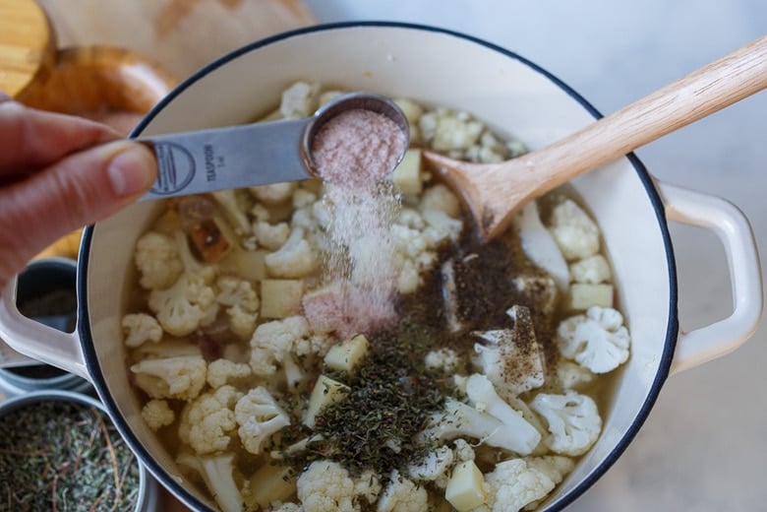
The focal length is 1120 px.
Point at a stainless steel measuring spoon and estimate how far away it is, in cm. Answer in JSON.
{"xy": [252, 150], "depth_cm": 40.8}
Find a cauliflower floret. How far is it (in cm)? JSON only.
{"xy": [481, 427], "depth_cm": 43.2}
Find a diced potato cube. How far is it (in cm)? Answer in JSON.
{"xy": [324, 397], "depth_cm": 42.7}
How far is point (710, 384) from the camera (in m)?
0.49
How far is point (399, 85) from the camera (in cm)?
50.5
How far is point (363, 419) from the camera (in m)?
0.42
